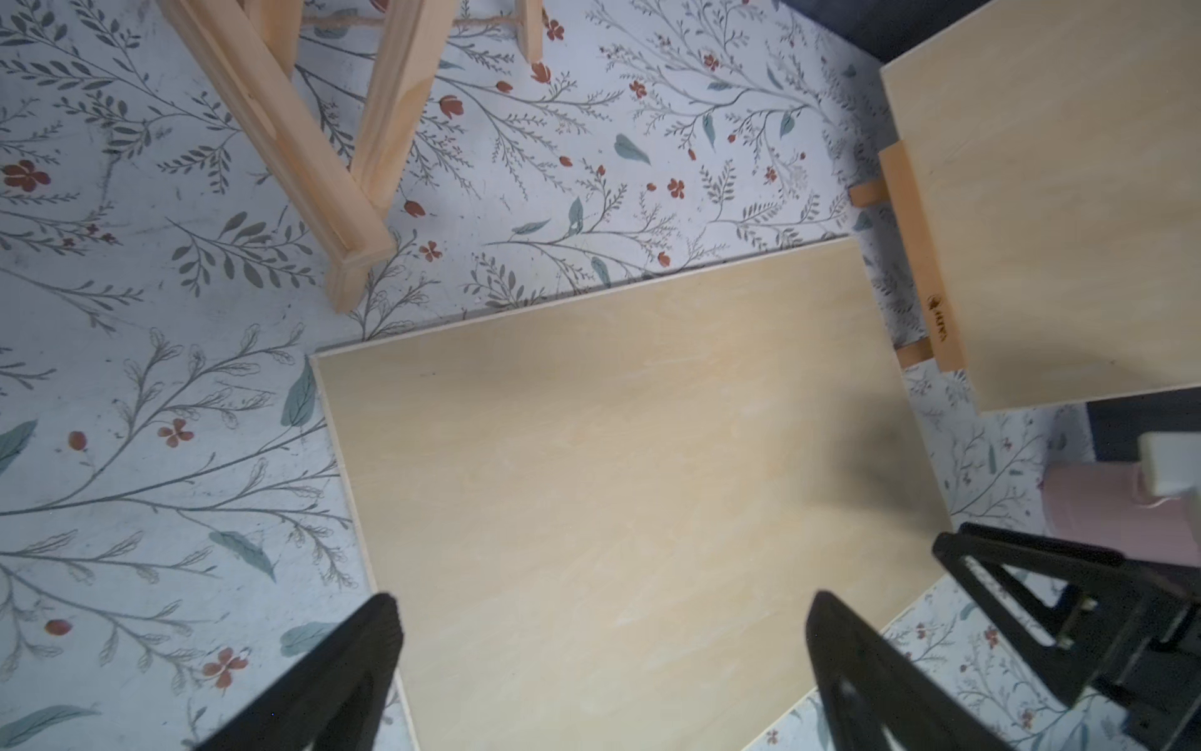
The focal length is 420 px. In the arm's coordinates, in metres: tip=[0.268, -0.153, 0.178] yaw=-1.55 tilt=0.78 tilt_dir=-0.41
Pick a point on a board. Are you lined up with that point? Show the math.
Board: at (627, 462)
Going straight down, the gripper lands at: (493, 531)
Offset right in the picture: about 0.084 m
Offset up in the picture: about 0.037 m
Picture right, in the arm's axes = (cos(yaw), sin(yaw)) = (cos(-1.55), sin(-1.55)) = (0.021, -1.000)
Picture up, in the arm's axes = (-sin(yaw), cos(yaw)) = (1.000, 0.021)
Move = offset right * picture right + offset up * picture up = 0.084 * (0.021, -1.000) + 0.037 * (1.000, 0.021) = (0.039, -0.083) m
Target = tip + move = (0.268, -0.153) + (0.039, -0.083) = (0.307, -0.236) m
Distance to move = sqrt(0.039^2 + (-0.083)^2) = 0.092 m
Lined up (within 0.02 m)? 0.092 >= 0.02, so no
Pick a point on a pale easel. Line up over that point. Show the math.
Pale easel: at (239, 42)
Going straight down, the gripper lands at: (493, 531)
Offset right in the picture: about -0.115 m
Offset up in the picture: about 0.175 m
Picture right, in the arm's axes = (cos(yaw), sin(yaw)) = (cos(-1.55), sin(-1.55)) = (0.021, -1.000)
Picture up, in the arm's axes = (-sin(yaw), cos(yaw)) = (1.000, 0.021)
Move = offset right * picture right + offset up * picture up = -0.115 * (0.021, -1.000) + 0.175 * (1.000, 0.021) = (0.173, 0.119) m
Target = tip + move = (0.268, -0.153) + (0.173, 0.119) = (0.441, -0.034) m
Distance to move = sqrt(0.173^2 + 0.119^2) = 0.210 m
Lined up to begin with (within 0.02 m)? 0.210 >= 0.02, so no
